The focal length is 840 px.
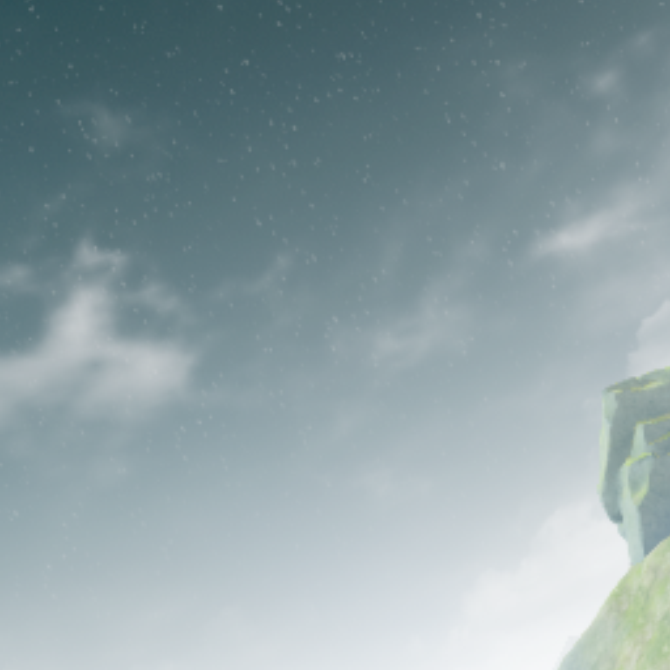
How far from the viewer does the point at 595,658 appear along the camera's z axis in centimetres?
5551

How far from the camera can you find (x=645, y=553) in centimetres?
5900

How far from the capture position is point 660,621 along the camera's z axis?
5086 cm

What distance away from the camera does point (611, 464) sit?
65521mm
